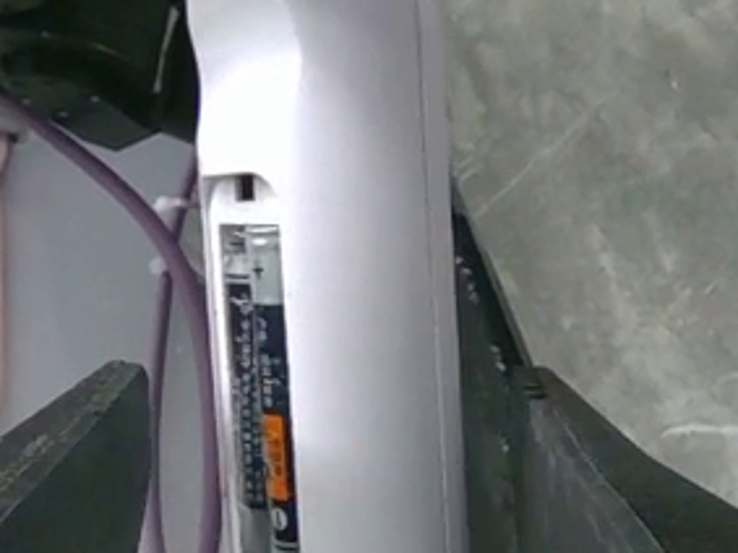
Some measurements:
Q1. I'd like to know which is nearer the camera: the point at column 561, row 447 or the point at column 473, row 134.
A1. the point at column 561, row 447

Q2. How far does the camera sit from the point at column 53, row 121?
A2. 39.6 centimetres

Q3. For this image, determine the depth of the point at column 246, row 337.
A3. 13.3 centimetres

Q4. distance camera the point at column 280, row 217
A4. 12.7 centimetres

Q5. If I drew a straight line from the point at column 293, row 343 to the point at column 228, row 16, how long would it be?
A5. 3.8 centimetres

